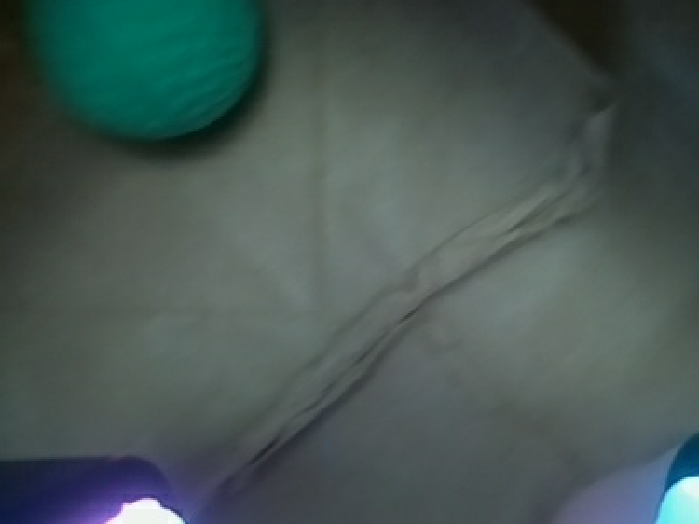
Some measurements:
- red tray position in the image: Not in frame
